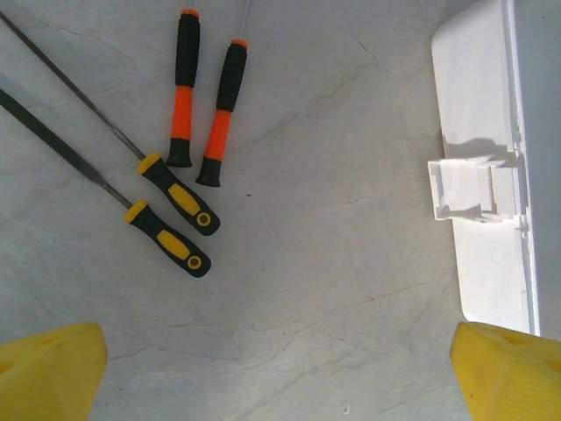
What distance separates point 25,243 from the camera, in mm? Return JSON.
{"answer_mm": 200}
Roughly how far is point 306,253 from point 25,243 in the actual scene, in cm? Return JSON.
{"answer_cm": 17.8}
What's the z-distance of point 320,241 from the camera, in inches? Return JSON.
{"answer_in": 10.0}
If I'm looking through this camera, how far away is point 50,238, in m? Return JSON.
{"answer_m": 0.203}
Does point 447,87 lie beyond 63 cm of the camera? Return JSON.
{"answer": false}
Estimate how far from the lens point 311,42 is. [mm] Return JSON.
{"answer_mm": 240}
